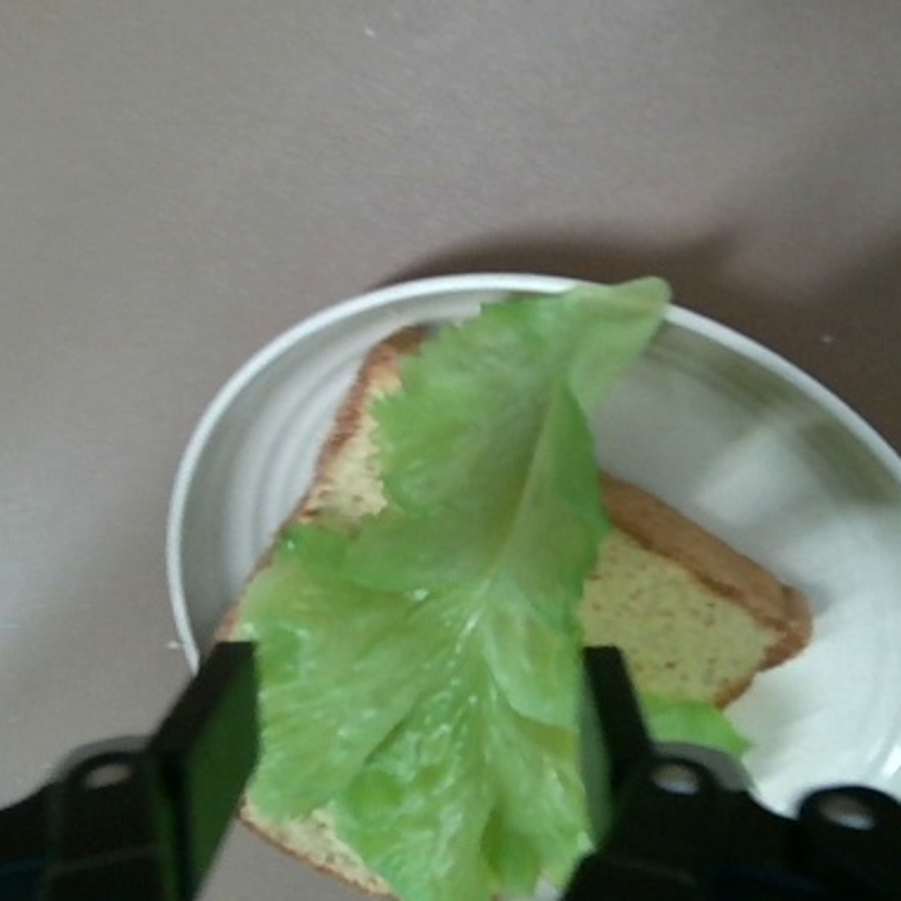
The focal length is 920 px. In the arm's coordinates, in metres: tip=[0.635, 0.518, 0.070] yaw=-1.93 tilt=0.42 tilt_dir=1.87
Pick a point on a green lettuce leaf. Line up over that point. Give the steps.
Green lettuce leaf: at (452, 614)
Where the gripper would land: (479, 595)
Offset right in the image ≈ -0.007 m
Offset up in the image ≈ -0.007 m
Image right, in the arm's axes = (cos(yaw), sin(yaw)) = (cos(-1.93), sin(-1.93)) = (-0.352, -0.936)
Image up, in the arm's axes = (-sin(yaw), cos(yaw)) = (0.936, -0.352)
Move = offset right · image right + offset up · image up = -0.007 · (-0.352, -0.936) + (-0.007) · (0.936, -0.352) = (-0.004, 0.009) m
Target = tip + move = (0.635, 0.518) + (-0.004, 0.009) = (0.631, 0.527) m
Length of the move = √((-0.004)² + 0.009²) = 0.010 m
Already lined up (within 0.02 m)? 0.010 < 0.02, so yes
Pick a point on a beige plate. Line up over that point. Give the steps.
Beige plate: at (835, 495)
Where the gripper would land: (479, 595)
Offset right in the image ≈ 0.068 m
Offset up in the image ≈ 0.016 m
Image right, in the arm's axes = (cos(yaw), sin(yaw)) = (cos(-1.93), sin(-1.93)) = (-0.352, -0.936)
Image up, in the arm's axes = (-sin(yaw), cos(yaw)) = (0.936, -0.352)
Move = offset right · image right + offset up · image up = 0.068 · (-0.352, -0.936) + 0.016 · (0.936, -0.352) = (-0.009, -0.069) m
Target = tip + move = (0.635, 0.518) + (-0.009, -0.069) = (0.626, 0.449) m
Length of the move = √((-0.009)² + (-0.069)²) = 0.070 m
Already lined up (within 0.02 m)? 0.070 ≥ 0.02, so no
